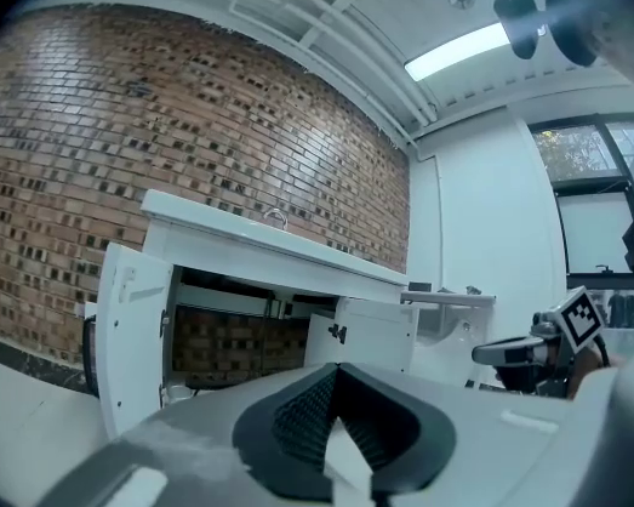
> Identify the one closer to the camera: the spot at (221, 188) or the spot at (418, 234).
The spot at (221, 188)
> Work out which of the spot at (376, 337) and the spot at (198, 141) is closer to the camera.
The spot at (376, 337)
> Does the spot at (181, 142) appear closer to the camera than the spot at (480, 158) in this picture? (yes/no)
Yes
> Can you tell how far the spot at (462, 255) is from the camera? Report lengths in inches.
50.4 in
